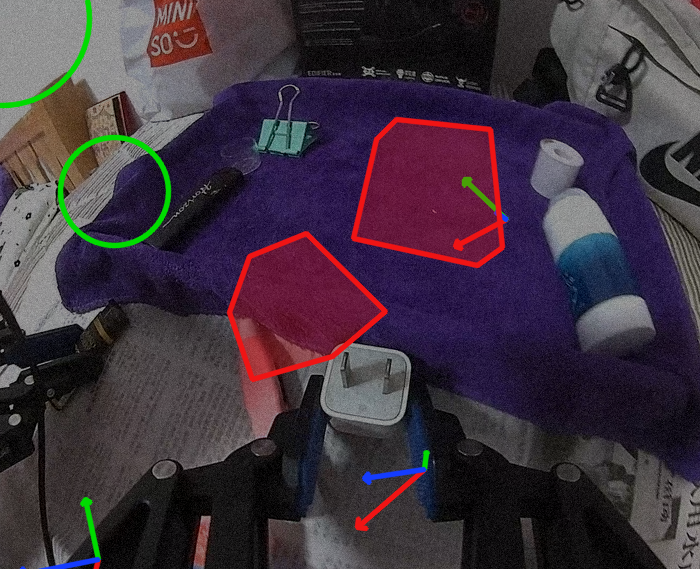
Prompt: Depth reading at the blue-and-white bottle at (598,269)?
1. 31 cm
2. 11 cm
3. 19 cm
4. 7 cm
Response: 2

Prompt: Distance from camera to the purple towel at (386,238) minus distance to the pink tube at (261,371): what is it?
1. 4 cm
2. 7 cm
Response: 1

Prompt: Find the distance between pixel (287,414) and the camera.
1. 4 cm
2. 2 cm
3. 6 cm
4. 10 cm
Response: 4

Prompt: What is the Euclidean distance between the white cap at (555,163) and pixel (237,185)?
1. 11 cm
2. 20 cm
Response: 2

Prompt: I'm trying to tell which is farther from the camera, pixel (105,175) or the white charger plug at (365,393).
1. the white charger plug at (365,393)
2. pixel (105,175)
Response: 2

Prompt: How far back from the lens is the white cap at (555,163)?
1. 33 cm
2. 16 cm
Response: 2

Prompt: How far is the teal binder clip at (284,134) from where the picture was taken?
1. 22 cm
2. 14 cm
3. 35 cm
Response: 1

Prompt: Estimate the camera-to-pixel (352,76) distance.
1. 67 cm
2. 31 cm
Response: 2

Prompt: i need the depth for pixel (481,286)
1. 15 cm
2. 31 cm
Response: 1

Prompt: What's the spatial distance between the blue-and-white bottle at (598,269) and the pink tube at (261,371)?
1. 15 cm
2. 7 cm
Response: 1

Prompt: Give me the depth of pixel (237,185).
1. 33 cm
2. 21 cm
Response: 2

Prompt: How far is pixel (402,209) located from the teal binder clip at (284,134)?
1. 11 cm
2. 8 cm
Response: 1

